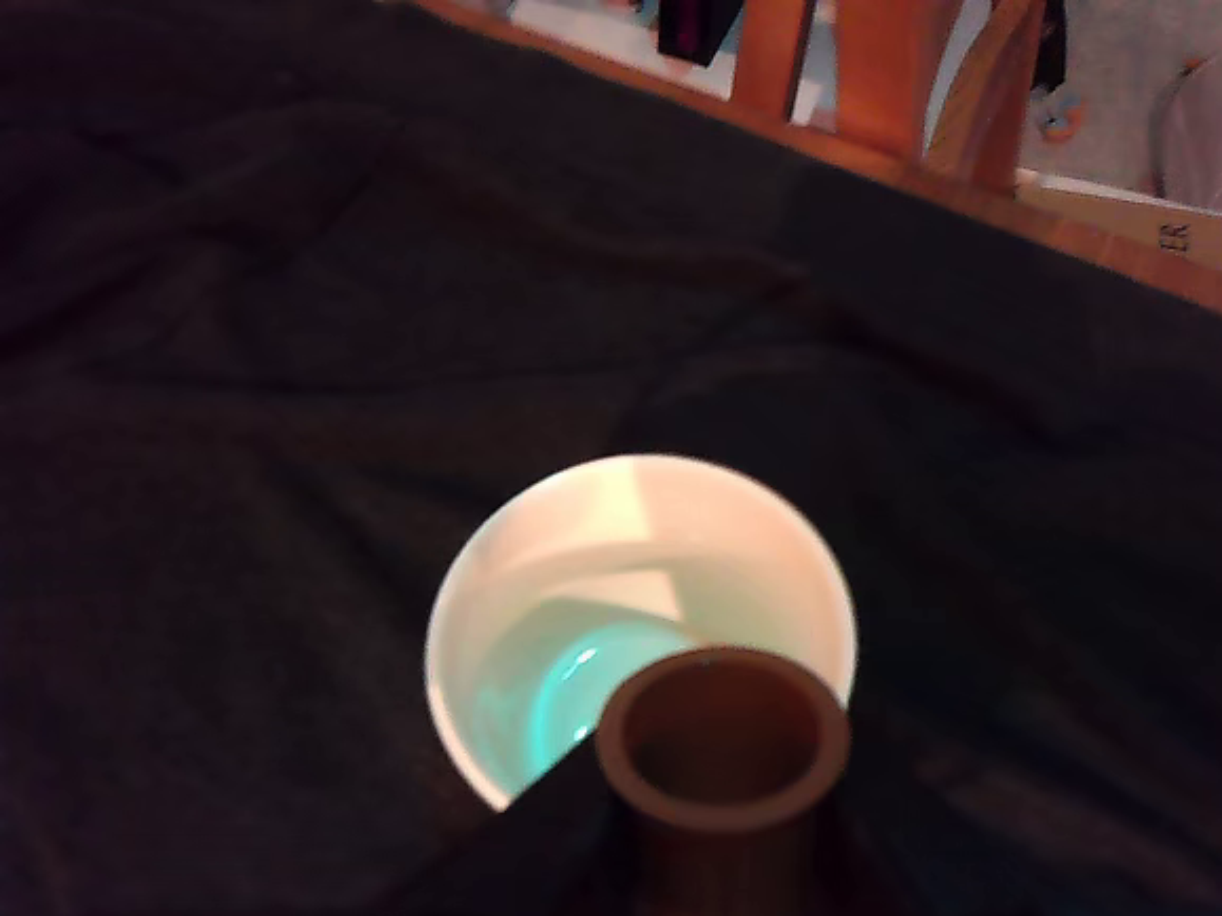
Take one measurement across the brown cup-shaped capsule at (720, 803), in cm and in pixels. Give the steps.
Real span ≈ 2.1 cm
Edge pixels: (605, 771), (812, 829)
Span in pixels = √((812 - 605)² + (829 - 771)²) = 215 px
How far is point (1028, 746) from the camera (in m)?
0.259
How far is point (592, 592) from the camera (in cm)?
22.2
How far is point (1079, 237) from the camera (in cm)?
36.6
